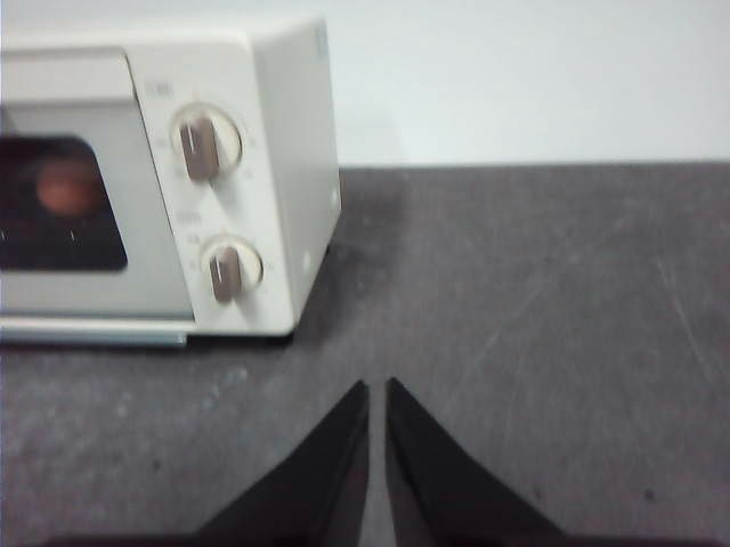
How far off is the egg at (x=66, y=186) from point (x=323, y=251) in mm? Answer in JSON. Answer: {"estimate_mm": 177}
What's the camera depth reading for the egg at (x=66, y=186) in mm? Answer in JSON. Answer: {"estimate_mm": 293}
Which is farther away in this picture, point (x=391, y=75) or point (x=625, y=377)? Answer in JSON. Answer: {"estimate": "point (x=391, y=75)"}
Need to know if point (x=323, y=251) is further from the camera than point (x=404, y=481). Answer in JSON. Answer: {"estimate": true}
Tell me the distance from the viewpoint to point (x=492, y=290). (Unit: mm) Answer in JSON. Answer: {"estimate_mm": 420}
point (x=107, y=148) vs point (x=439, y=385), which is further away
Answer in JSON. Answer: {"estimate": "point (x=439, y=385)"}
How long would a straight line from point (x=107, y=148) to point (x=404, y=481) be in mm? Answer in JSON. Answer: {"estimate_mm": 261}
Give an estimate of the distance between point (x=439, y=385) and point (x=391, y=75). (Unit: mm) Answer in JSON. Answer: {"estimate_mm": 474}
